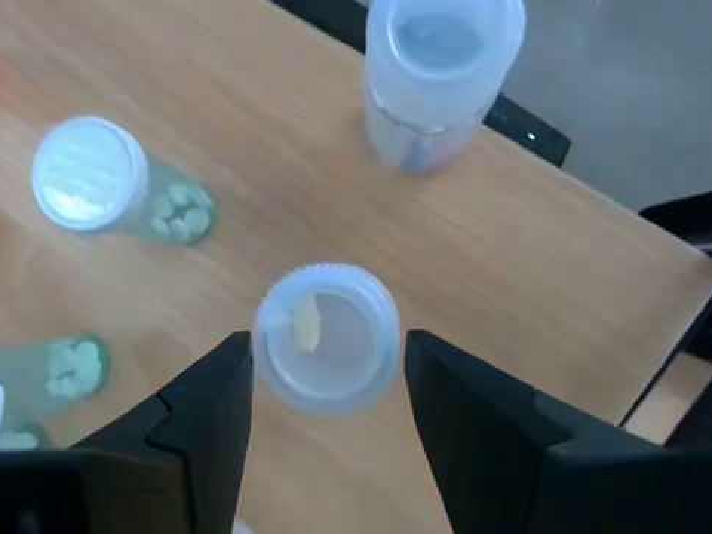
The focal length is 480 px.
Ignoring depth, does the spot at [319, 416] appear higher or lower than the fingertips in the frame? Lower
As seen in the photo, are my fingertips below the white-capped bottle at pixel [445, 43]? Yes
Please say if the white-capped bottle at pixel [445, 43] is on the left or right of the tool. Right
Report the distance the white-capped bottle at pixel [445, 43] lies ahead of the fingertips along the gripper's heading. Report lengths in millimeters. Roughly 14 mm
